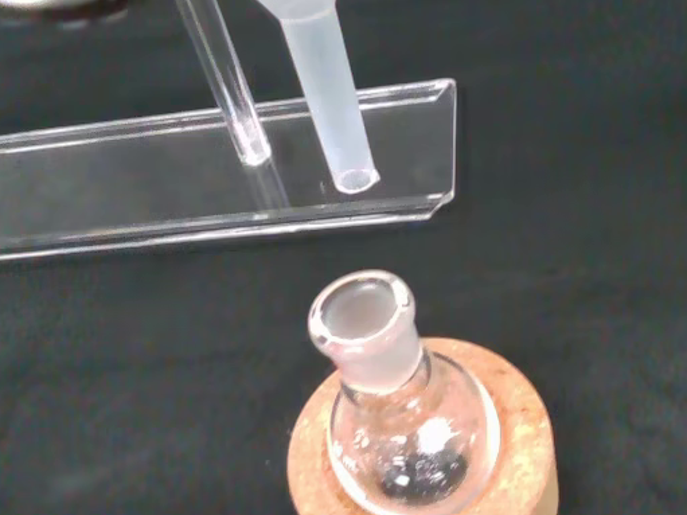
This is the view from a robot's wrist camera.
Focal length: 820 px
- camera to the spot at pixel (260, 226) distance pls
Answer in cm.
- Around 37.8 centimeters.
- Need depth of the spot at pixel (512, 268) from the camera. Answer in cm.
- I'd estimate 32.5 centimeters.
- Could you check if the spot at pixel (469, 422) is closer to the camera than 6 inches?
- No.
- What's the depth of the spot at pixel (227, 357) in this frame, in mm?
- I'd say 326 millimeters.
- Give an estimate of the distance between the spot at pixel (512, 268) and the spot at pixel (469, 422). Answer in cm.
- About 11.0 centimeters, straight-line.
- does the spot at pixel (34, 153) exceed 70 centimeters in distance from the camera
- No.
